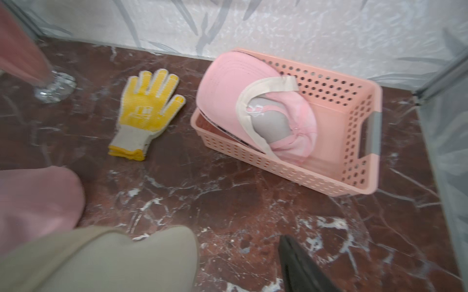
[request] If the robot picked up the yellow glove and carried it over to the pink basket seen at (338, 170), would it move up or down in the image?
Options: down | up
[reply] down
[request] To head to the pink basket seen at (338, 170), should the pink baseball cap seen at (239, 78) move down or up in the image?
Options: down | up
[reply] down
[request] Relative to the pink basket seen at (338, 170), is the pink baseball cap seen at (239, 78) on the left or the right in the image?
Options: left | right
[reply] left
[request] Please say whether the pink baseball cap seen at (239, 78) appears left or right of the yellow glove in the photo.
Options: left | right
[reply] right
